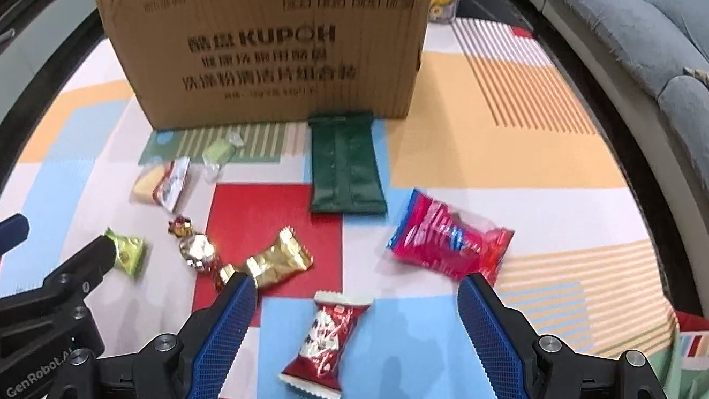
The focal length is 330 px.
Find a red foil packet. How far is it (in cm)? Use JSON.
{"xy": [326, 343], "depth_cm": 15.8}
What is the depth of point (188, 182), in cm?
23.7
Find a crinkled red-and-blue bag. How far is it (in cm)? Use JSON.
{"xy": [446, 239], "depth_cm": 18.5}
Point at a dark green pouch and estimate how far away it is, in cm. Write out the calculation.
Pixel: (345, 165)
Edges: (310, 165), (377, 164)
Apparent size = √((377 - 310)² + (165 - 164)²) = 67 px
Real size ≈ 4.8 cm
Distance = focal length × real size / apparent size = 330 × 4.8 / 67 = 23.6 cm
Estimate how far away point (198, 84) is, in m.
0.22
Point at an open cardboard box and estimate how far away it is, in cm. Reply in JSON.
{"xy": [272, 30], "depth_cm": 19.4}
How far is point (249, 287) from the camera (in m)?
0.11
